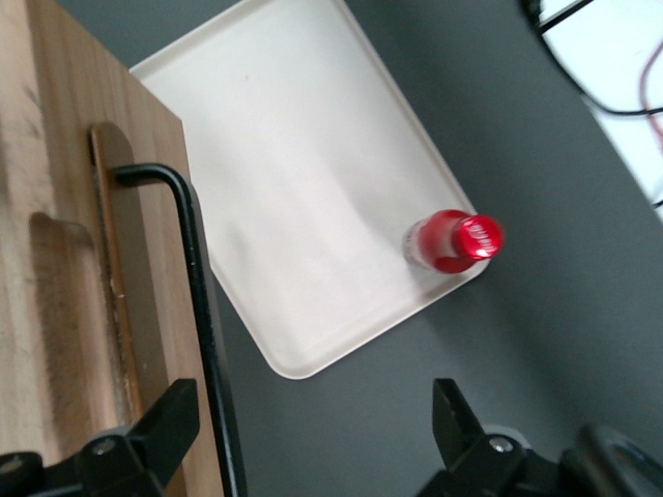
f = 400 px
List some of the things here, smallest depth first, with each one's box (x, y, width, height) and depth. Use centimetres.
1. red bottle: [404, 209, 101, 64], 26.9 cm
2. white tray: [133, 0, 353, 379], 43.6 cm

